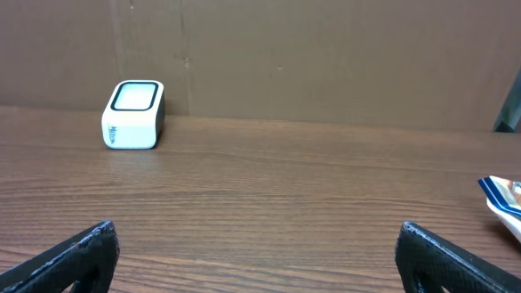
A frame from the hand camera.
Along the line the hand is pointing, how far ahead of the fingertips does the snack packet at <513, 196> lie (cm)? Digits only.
19.8
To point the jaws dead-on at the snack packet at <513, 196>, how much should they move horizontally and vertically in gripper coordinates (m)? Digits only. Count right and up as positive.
(0.294, -0.132)
